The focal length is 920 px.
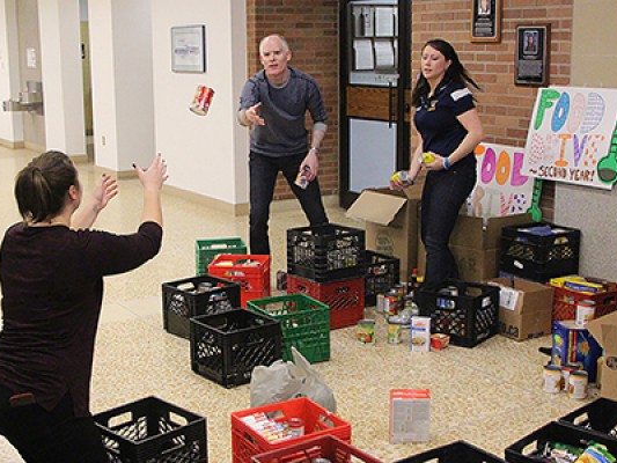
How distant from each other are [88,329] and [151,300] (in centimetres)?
310

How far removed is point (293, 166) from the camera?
19.0 feet

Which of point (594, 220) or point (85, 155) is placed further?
point (85, 155)

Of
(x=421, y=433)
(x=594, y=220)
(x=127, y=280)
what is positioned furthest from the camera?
(x=127, y=280)

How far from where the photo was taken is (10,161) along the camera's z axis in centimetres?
1280

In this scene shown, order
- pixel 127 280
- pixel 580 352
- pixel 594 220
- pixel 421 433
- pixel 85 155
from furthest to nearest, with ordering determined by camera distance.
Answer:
pixel 85 155
pixel 127 280
pixel 594 220
pixel 580 352
pixel 421 433

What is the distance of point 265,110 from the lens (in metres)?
5.69

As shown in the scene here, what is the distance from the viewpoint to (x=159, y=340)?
4.96 meters

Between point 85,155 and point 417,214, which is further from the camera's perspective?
point 85,155

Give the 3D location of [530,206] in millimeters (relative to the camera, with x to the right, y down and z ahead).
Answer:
(1395, -156, 5761)

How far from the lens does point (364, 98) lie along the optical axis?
8362 mm

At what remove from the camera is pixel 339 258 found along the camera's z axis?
5.25 meters

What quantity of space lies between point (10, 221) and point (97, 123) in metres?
3.32

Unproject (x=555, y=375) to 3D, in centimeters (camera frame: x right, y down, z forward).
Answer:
(111, 65, 414)

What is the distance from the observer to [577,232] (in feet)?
17.5

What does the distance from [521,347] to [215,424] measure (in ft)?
5.88

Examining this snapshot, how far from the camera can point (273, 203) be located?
872 centimetres

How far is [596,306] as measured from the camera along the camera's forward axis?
483 cm

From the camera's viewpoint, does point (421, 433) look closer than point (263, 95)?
Yes

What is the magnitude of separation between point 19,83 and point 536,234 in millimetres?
10982

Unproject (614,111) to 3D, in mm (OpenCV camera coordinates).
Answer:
(1721, -675, 5163)

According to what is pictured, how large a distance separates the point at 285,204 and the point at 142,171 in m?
5.77

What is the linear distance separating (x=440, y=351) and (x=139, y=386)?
1.54 m
